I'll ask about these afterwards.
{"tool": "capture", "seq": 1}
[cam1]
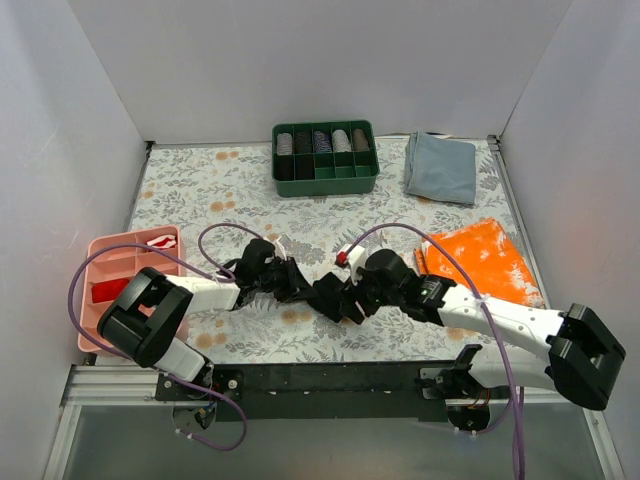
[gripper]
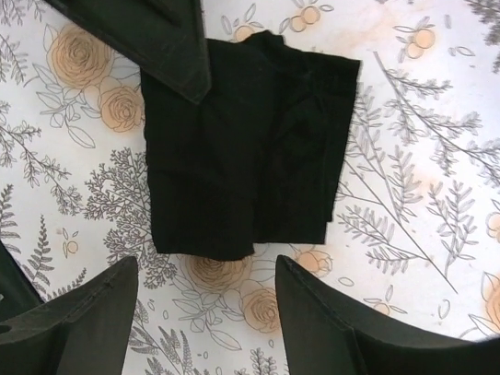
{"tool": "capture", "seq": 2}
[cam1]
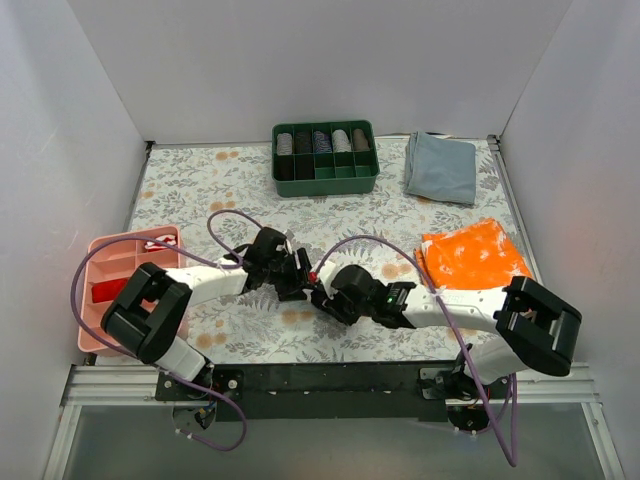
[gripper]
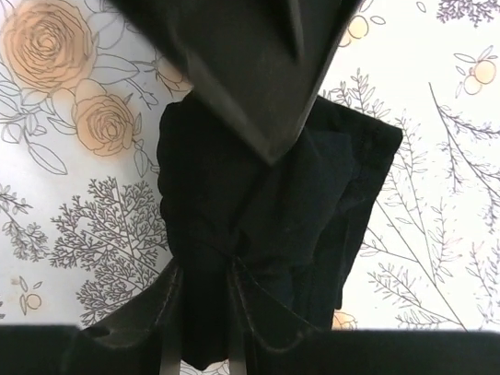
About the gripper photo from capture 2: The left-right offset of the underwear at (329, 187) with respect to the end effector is 0.043 metres right.
